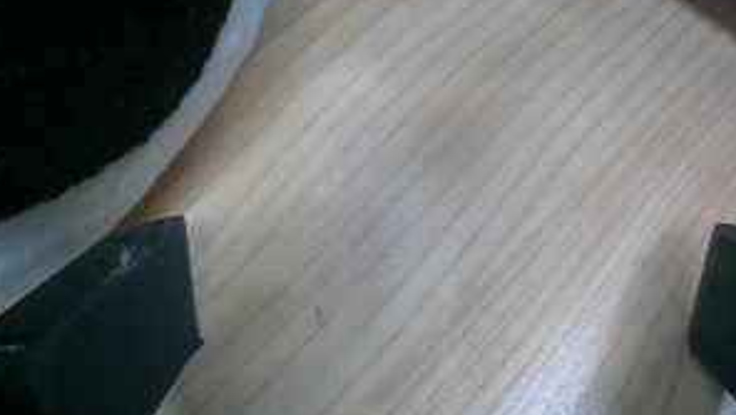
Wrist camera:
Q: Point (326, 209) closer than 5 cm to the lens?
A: no
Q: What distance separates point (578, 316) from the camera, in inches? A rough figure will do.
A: From where the picture was taken, point (578, 316) is about 4 in away.
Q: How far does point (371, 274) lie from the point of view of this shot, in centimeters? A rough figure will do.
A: Relative to the camera, point (371, 274) sits at a depth of 10 cm.
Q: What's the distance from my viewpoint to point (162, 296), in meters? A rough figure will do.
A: The range from the camera to point (162, 296) is 0.08 m.
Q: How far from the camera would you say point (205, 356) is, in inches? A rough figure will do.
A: Along the camera's viewing axis, point (205, 356) is 4 in out.
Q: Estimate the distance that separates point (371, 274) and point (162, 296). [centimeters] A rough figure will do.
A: Point (371, 274) and point (162, 296) are 4 cm apart.
